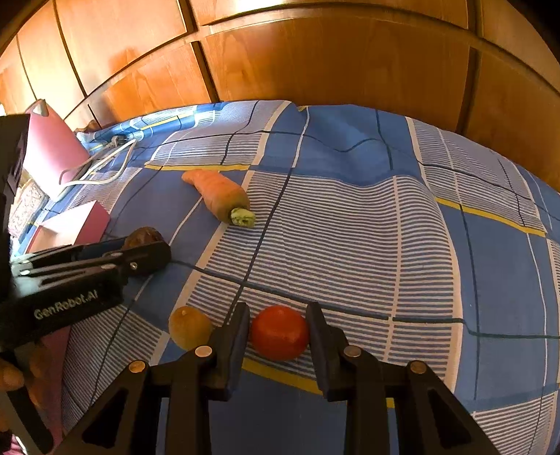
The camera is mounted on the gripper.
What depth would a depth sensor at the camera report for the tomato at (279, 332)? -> 0.097 metres
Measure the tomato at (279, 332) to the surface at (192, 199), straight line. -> 0.151 metres
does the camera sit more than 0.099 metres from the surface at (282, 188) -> yes
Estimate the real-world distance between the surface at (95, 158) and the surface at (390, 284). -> 0.578 metres
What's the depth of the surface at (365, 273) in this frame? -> 0.128 metres
